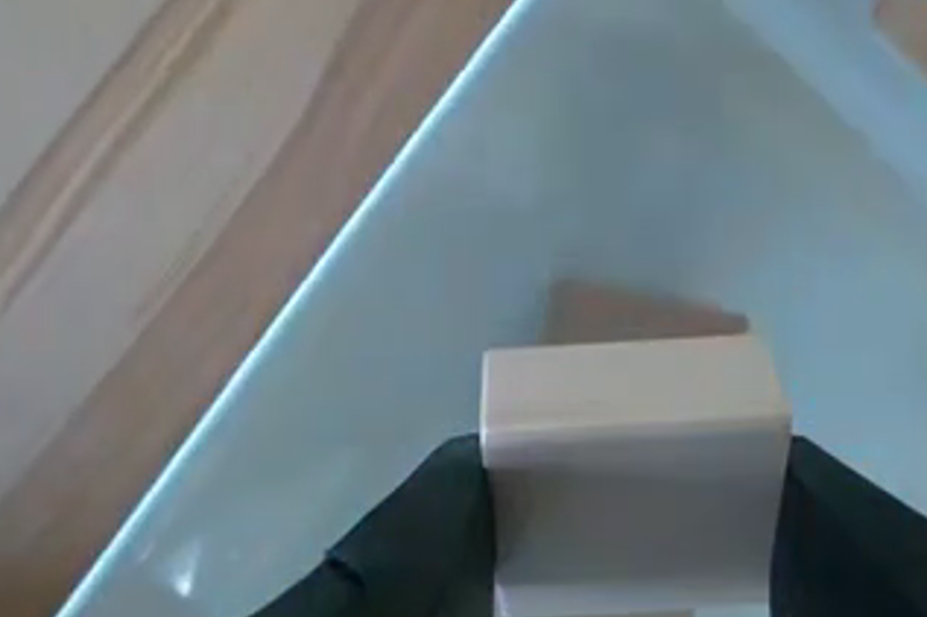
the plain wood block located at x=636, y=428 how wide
29 millimeters.

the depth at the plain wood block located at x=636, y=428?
93 millimeters.

